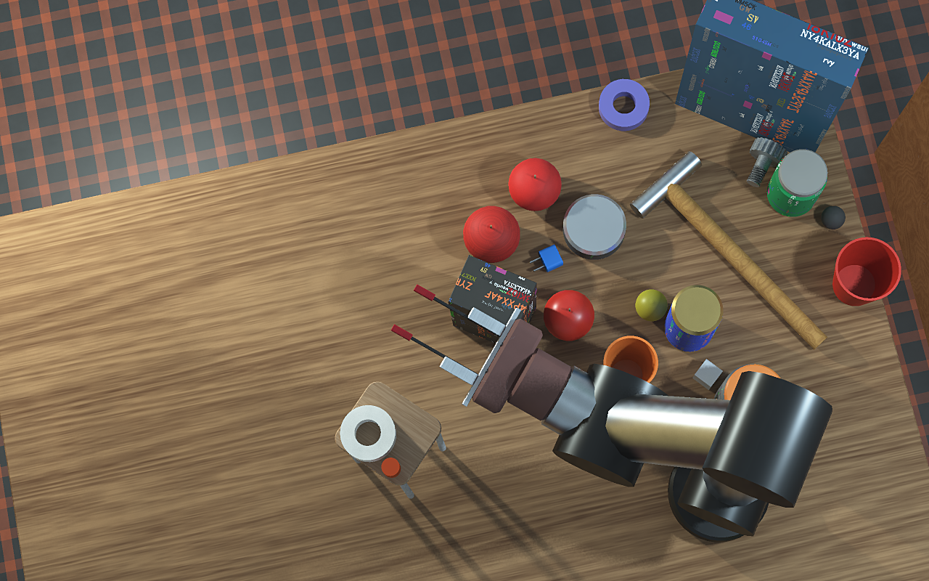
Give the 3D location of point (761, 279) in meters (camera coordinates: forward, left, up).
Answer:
(2.253, -0.397, 0.014)

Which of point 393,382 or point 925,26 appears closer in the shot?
point 393,382

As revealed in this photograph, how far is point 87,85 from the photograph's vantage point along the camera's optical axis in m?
3.154

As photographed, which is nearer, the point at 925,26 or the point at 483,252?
the point at 483,252

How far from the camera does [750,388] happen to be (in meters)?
1.699

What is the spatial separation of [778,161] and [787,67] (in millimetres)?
254

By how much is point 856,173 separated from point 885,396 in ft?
2.984

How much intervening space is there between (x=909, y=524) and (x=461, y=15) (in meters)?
1.390

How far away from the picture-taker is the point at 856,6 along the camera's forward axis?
10.276 feet

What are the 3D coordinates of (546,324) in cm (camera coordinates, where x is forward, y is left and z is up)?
(223.9, -10.8, -4.6)

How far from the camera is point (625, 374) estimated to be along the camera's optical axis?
6.131 ft

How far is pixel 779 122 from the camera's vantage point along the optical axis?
87.74 inches

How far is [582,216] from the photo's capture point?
2271 millimetres

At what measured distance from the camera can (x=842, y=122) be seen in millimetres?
3085

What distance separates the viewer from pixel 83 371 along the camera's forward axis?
2286 millimetres

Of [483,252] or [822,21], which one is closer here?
[483,252]

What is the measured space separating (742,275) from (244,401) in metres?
0.690

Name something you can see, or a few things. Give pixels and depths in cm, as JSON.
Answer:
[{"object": "ball", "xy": [651, 305], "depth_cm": 223.4}]
